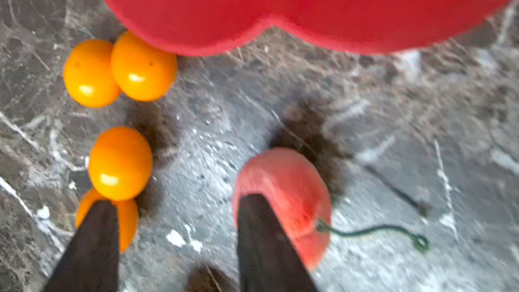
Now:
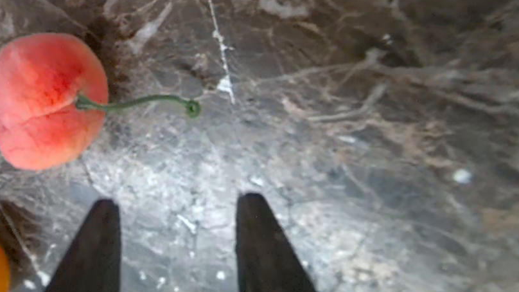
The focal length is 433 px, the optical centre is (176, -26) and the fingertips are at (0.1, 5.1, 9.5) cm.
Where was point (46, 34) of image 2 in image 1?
[279, 152]
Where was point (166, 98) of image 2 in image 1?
[393, 229]
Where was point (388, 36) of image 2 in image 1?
out of view
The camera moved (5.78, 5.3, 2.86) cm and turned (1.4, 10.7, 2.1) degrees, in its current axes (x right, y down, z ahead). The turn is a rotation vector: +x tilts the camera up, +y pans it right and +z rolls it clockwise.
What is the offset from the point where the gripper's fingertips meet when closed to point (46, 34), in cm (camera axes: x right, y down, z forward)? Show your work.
Match in image 1: (279, 152)
Lens distortion: small
Corrected for the turn = (279, 152) rotated by (-1.4, -10.7, -2.1) degrees = (203, 157)
Shift in x = 203 - 46 = 157 px
Pixels from centre = 203 - 176 = 27 px
Depth = (focal length · move right - pixels from centre · move ahead) / shift = (433 · 5.78 - 27 · 2.86) / 157 = (2502.74 - 77.22) / 157 = 2425.52 / 157 = 15.4 cm
Right of the camera = (x - centre x) · depth / focal length = (46 - 176) · 15.4 / 433 = -4.6 cm
Down from the camera = (y - centre y) · depth / focal length = (34 - (-26)) · 15.4 / 433 = 2.1 cm
From the fingertips = (right, down, depth) - fingertips = (-4.6, 2.1, 15.4) - (0.1, 5.1, 9.5) = (-4.7, -3.0, 5.9) cm
Between the fingers? no
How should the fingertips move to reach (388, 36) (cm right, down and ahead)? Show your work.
Match in image 1: out of view, so can't triangulate
Depth by eye ≈ 13.3 cm
Right of the camera = (x - centre x) · depth / focal length = (388 - 176) · 13.3 / 433 = 6.5 cm
Down from the camera = (y - centre y) · depth / focal length = (36 - (-26)) · 13.3 / 433 = 1.9 cm
From the fingertips = (right, down, depth) - fingertips = (6.5, 1.9, 13.3) - (0.1, 5.1, 9.5) = (6.4, -3.2, 3.8) cm
Between the fingers? no
